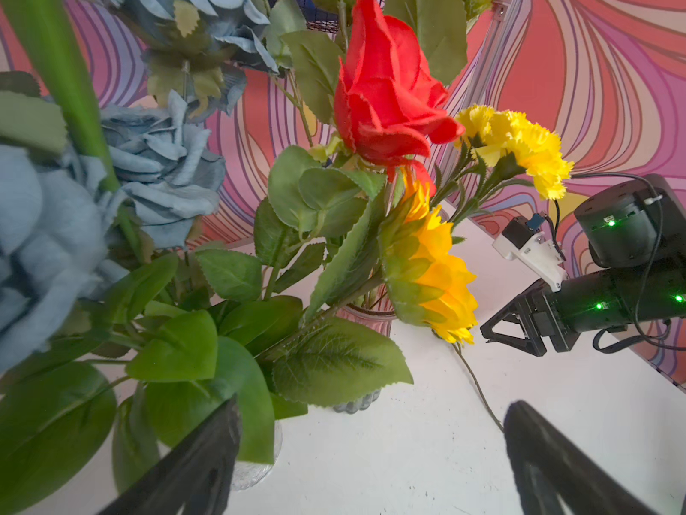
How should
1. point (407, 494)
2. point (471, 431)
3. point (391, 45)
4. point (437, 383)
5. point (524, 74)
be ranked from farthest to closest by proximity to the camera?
point (524, 74), point (437, 383), point (471, 431), point (407, 494), point (391, 45)

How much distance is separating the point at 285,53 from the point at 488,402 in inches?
19.05

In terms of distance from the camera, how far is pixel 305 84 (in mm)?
226

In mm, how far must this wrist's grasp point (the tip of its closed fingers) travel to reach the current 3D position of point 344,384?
86

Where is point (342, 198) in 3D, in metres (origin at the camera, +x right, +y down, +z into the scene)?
(0.001, -0.029, 0.153)

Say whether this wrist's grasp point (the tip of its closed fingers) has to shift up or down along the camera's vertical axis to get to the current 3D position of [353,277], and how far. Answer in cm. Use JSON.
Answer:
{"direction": "up", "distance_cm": 3.8}

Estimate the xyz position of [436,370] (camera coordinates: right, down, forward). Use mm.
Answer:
(152, 168, 449)

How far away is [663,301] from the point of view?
237mm

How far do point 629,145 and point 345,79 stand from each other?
0.673 meters

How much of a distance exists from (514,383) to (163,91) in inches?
21.71

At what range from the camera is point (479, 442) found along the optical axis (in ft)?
1.256

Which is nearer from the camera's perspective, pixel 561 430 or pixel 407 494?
pixel 407 494

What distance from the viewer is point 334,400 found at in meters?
0.171

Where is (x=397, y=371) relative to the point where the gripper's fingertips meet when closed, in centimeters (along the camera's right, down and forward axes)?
(2.7, 2.2, 9.4)

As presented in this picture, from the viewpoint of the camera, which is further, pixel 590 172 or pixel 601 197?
pixel 590 172

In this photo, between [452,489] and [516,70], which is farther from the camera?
[516,70]

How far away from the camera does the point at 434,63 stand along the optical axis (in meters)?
0.210

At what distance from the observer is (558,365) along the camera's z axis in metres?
0.476

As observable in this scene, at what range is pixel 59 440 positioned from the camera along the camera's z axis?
117 millimetres

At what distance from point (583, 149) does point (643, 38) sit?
182 mm

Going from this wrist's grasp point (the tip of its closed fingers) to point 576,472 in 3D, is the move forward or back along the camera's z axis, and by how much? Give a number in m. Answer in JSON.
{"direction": "back", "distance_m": 0.037}

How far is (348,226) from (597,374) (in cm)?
58.1

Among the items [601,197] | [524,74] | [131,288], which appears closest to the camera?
[131,288]

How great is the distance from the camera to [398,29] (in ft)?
0.409

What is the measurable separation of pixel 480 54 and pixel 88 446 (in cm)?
86.7

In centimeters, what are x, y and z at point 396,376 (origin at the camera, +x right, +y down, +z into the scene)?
(3.6, 7.3, 18.8)

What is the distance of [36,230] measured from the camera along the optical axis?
0.305 feet
